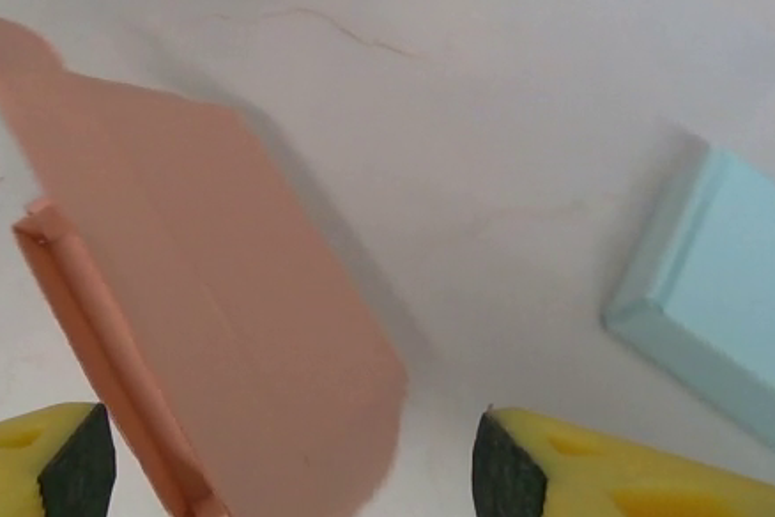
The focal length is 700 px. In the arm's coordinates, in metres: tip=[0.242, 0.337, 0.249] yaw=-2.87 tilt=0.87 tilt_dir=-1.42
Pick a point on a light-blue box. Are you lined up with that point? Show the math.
Light-blue box: at (735, 296)
Spot straight below the gripper: (242, 460)
Offset right in the image ≈ 0.237 m
Offset up in the image ≈ 0.075 m
Image right, in the arm's axes = (cos(yaw), sin(yaw)) = (cos(-2.87), sin(-2.87)) = (-0.963, -0.268)
Image up, in the arm's axes = (-sin(yaw), cos(yaw)) = (0.268, -0.963)
Move = offset right × image right + offset up × image up = 0.237 × (-0.963, -0.268) + 0.075 × (0.268, -0.963) = (-0.208, -0.136) m
Target = tip + move = (0.242, 0.337) + (-0.208, -0.136) = (0.034, 0.201) m
Length of the move = √((-0.208)² + (-0.136)²) = 0.249 m
Lined up (within 0.02 m)? 0.249 ≥ 0.02, so no
